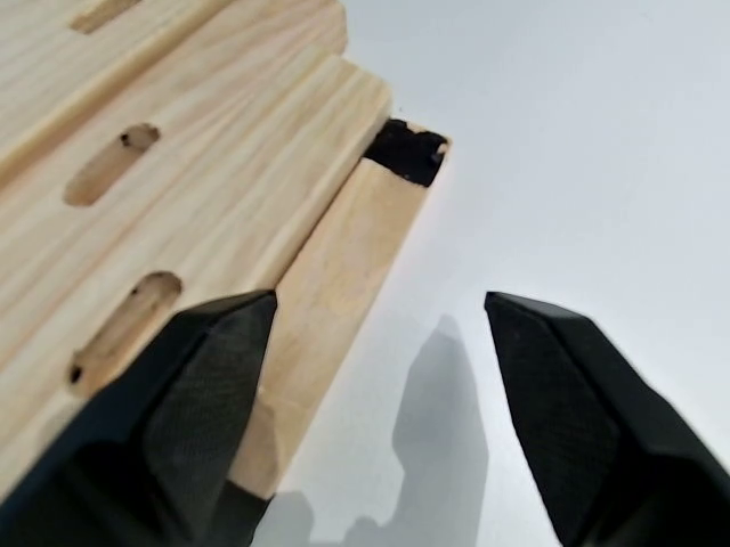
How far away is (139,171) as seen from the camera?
104mm

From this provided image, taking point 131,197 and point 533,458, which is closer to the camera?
point 533,458

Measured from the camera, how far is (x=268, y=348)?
0.097 m

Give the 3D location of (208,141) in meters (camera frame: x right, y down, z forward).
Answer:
(-0.052, -0.047, 0.111)

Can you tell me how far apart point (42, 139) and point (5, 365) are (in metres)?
0.066

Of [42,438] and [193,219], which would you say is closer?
[42,438]

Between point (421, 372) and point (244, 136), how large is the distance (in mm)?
95

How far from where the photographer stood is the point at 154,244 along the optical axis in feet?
0.319

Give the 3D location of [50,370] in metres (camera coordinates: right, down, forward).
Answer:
(-0.076, 0.019, 0.082)

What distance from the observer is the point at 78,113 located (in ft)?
0.349

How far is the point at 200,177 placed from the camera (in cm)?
10.7

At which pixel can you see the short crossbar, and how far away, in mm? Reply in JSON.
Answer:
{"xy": [355, 252], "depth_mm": 111}

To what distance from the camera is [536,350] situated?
0.235 feet

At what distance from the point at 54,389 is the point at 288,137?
94 mm

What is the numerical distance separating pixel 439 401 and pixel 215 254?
0.077 metres

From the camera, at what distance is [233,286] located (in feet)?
0.319

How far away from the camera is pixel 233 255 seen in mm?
100

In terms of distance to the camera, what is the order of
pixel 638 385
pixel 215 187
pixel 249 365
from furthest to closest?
pixel 215 187 > pixel 249 365 > pixel 638 385
